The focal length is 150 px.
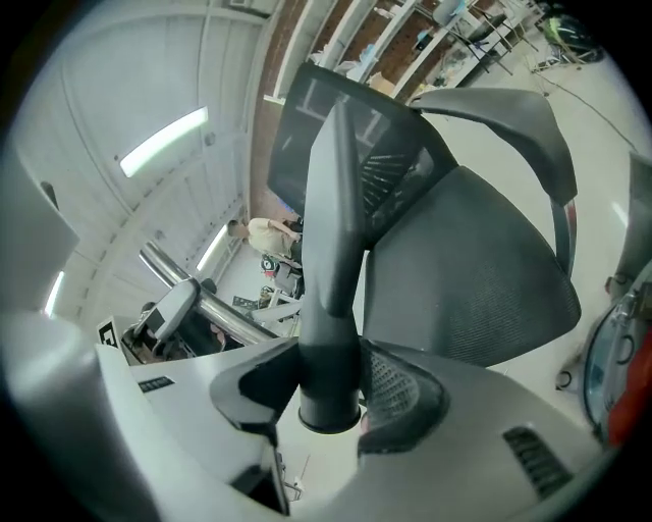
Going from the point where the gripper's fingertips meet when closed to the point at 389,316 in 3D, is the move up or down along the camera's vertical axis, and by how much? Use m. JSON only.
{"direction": "down", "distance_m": 0.089}

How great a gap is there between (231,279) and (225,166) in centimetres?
372.8

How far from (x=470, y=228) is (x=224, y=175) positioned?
4330 mm

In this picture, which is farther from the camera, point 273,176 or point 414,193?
point 273,176

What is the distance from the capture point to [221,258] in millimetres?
4771

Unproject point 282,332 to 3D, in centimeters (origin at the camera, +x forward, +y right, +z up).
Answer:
(263.9, -85.2, -124.4)

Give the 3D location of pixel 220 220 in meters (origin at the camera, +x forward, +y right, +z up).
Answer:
(3.655, -2.990, 1.225)

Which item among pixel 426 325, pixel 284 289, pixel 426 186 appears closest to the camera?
pixel 426 325

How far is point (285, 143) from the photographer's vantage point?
459 millimetres

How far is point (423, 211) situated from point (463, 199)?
13.3 cm

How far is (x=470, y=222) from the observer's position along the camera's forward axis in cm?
25.5

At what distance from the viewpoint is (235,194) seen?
12.637 feet

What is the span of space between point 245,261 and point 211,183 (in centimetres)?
322.4

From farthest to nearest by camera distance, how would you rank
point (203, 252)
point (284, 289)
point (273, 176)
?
point (203, 252) → point (284, 289) → point (273, 176)

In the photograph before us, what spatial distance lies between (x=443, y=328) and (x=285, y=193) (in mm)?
672

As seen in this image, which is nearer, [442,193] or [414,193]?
[442,193]

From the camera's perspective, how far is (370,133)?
323 mm

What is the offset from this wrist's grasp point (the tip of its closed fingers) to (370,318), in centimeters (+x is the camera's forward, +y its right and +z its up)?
(36.8, 14.0, -12.0)

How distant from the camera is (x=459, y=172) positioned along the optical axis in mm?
307

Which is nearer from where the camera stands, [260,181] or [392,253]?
[392,253]

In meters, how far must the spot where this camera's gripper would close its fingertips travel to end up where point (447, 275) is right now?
0.310

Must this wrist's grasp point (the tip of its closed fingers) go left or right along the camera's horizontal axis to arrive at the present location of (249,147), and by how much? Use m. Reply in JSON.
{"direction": "left", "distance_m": 1.723}

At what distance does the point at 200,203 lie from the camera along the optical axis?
2.585 m

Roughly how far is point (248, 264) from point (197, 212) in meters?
2.942

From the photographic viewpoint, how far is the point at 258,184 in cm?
357.5

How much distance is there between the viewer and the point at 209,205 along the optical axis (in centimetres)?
293.2

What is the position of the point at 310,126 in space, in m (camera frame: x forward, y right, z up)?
(0.385, -0.059, 0.432)
